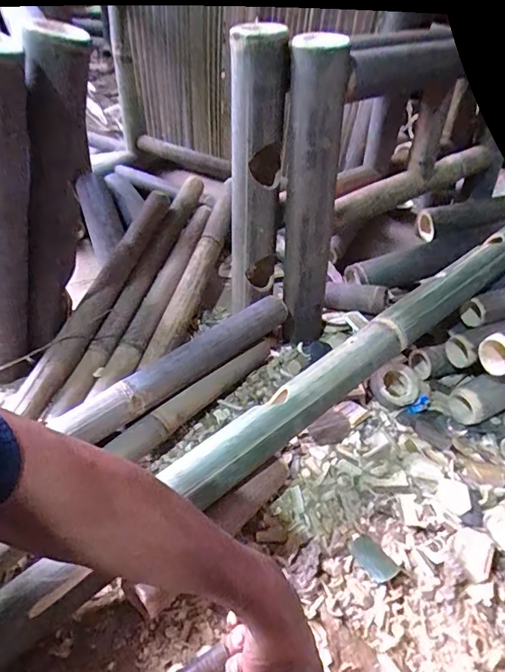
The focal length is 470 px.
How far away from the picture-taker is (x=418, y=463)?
0.71 m

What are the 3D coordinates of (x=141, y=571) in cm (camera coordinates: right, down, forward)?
(-7.4, 15.7, 31.0)

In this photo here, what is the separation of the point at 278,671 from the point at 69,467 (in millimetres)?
242

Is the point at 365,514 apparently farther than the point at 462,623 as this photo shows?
Yes

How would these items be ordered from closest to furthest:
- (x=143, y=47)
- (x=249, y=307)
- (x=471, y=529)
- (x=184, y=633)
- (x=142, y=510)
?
(x=142, y=510) < (x=184, y=633) < (x=471, y=529) < (x=249, y=307) < (x=143, y=47)

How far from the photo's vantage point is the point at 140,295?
87.1cm

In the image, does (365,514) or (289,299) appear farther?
(289,299)

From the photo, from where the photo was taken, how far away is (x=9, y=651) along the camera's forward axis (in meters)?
0.46

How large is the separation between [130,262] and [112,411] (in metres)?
0.34

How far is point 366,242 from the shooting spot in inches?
44.48

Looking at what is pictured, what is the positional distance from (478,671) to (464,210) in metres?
0.85

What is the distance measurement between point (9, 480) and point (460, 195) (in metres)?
1.17

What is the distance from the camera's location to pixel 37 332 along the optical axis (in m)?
0.74

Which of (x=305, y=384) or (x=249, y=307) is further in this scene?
(x=249, y=307)

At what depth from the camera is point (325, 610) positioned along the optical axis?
54.9cm

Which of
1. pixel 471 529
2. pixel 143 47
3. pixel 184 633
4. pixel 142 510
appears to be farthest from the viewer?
pixel 143 47

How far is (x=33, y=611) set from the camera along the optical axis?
0.46 m

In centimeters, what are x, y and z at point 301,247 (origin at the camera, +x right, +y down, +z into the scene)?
(7.8, -14.3, 74.6)

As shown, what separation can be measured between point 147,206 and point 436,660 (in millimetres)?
866

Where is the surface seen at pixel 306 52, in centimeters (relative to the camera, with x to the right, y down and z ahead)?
(6.7, -35.2, 57.7)

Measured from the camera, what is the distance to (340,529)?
0.63m

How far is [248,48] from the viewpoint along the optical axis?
582 mm

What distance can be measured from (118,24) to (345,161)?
60.5 cm
